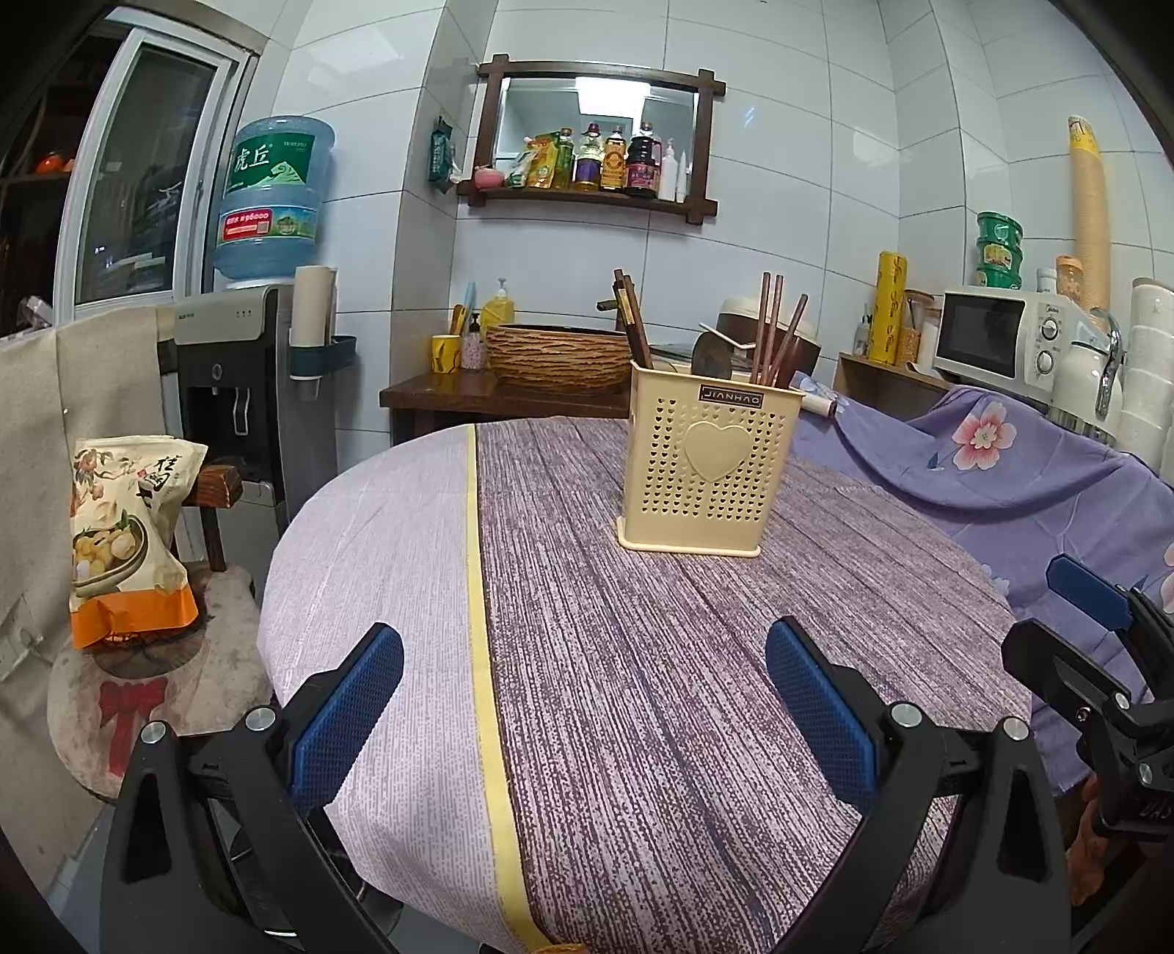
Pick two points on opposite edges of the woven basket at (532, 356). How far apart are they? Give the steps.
Real size ≈ 13.6 cm
Opposite edges: (555, 389), (559, 327)
Apparent size = √((559 − 555)² + (389 − 327)²) = 62 px
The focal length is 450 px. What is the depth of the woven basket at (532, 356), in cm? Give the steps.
Distance from the camera = focal length × real size / apparent size = 450 × 13.6 / 62 = 98.7 cm
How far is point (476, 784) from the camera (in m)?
0.170
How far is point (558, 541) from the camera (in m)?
0.389
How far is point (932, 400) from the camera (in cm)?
96.7
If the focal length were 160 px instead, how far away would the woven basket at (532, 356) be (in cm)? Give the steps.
Distance from the camera = focal length × real size / apparent size = 160 × 13.6 / 62 = 35.1 cm
